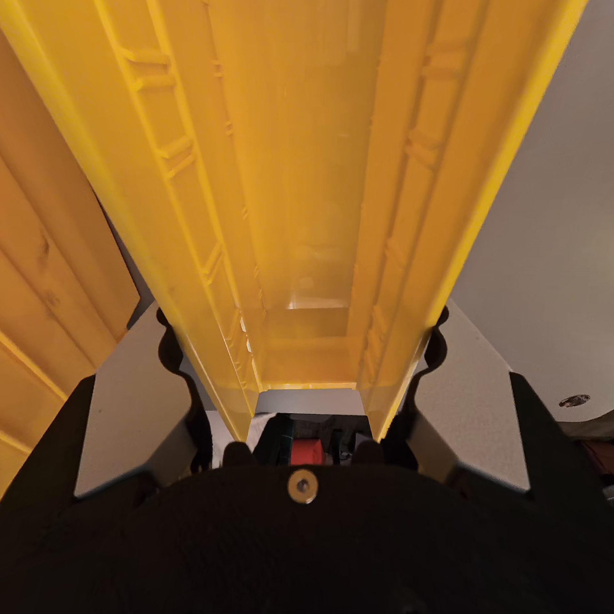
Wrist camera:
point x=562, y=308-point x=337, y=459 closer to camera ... Point x=562, y=308.
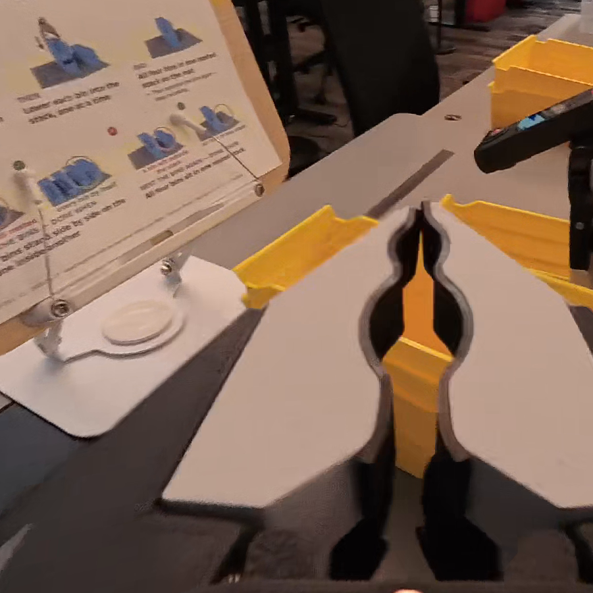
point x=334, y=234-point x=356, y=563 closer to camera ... Point x=356, y=563.
